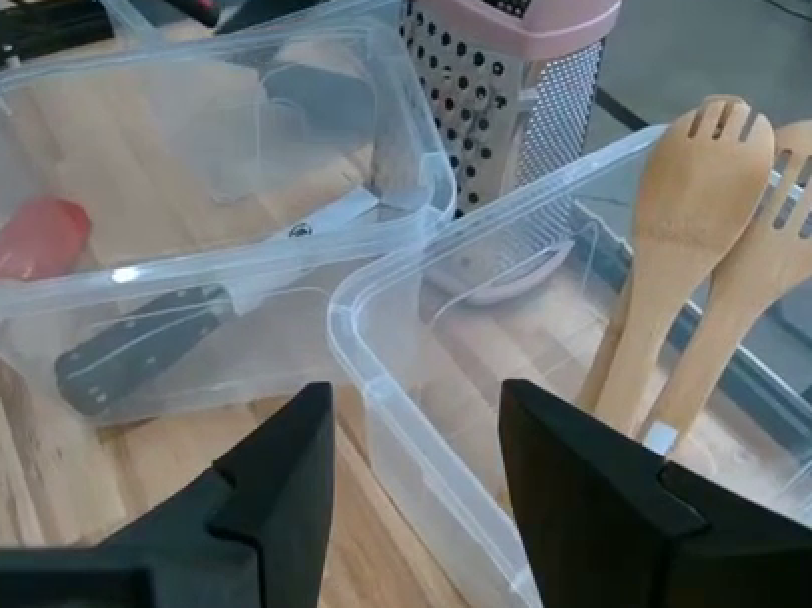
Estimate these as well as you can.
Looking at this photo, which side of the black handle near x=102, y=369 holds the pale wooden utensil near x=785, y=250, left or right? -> Right.
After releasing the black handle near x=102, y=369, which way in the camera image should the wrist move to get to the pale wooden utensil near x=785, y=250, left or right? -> Right.
